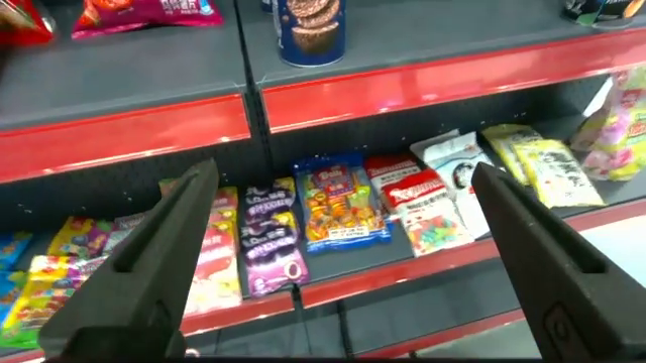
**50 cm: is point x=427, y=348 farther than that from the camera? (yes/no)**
Yes

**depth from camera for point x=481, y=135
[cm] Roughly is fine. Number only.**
87

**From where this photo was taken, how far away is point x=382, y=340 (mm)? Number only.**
960

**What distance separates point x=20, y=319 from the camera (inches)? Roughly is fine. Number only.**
26

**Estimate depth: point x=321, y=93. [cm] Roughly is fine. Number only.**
29

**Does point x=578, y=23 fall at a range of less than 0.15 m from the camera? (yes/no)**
No

